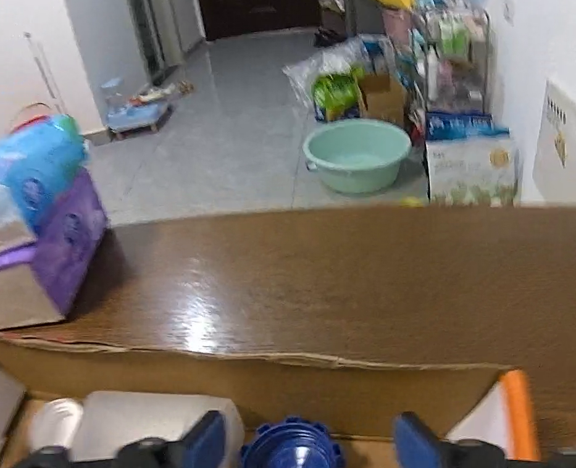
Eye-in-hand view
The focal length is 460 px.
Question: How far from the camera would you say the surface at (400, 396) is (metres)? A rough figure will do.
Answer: 0.20 metres.

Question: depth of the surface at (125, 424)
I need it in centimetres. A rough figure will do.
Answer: It's 21 centimetres away.

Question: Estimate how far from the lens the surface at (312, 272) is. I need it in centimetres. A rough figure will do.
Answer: The surface at (312, 272) sits about 34 centimetres away.

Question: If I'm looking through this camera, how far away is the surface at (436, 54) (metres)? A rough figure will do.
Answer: Roughly 1.60 metres from the viewpoint.

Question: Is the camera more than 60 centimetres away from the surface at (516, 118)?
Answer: yes

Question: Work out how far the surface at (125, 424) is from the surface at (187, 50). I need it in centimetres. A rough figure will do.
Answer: I get 426 centimetres.

